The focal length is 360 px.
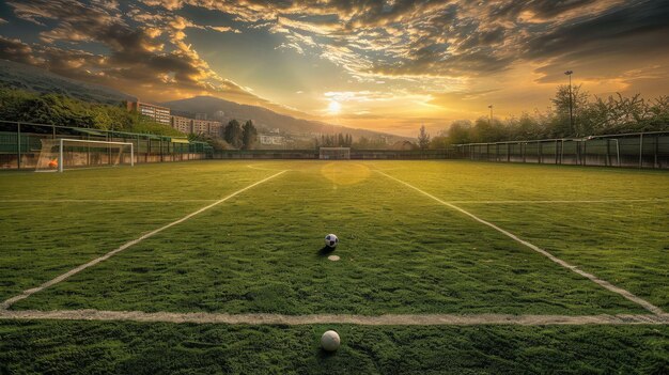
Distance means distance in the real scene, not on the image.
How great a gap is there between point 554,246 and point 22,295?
704 centimetres

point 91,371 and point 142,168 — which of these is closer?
point 91,371

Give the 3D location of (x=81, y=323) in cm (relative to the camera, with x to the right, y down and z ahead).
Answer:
(-215, 115, 310)

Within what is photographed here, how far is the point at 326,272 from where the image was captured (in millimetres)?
4508

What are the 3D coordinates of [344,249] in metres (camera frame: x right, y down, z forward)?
(0.16, 0.96, 5.66)

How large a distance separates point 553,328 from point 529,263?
6.73 ft

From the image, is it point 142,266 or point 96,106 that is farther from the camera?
point 96,106

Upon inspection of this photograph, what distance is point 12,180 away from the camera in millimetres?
18500

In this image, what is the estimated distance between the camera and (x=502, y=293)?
382 cm

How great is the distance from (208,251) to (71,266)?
1.71 meters

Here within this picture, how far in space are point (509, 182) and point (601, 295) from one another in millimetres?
15456

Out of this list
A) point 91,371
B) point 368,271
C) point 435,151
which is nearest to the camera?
point 91,371

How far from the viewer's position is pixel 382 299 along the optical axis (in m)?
3.65

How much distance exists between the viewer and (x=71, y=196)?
12.4m

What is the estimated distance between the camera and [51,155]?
2891 cm

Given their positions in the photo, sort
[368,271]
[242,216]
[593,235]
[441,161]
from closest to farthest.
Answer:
[368,271], [593,235], [242,216], [441,161]

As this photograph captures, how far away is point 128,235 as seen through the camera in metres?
6.58

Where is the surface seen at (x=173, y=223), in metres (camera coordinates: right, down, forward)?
(-3.39, 0.77, 7.68)

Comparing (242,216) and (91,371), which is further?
(242,216)

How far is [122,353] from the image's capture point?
2635 millimetres

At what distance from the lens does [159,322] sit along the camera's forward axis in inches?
123

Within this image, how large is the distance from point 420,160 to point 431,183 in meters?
45.9

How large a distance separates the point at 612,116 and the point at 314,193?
180 feet
